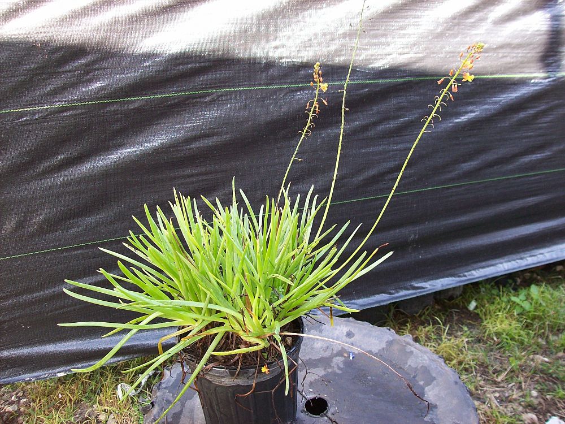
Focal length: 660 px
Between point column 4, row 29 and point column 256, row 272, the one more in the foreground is point column 256, row 272.
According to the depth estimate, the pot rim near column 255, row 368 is 0.954m from the camera.
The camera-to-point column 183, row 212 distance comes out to 1.070m.
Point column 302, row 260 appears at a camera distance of 1.024m.
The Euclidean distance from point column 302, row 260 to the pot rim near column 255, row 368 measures 0.183m.
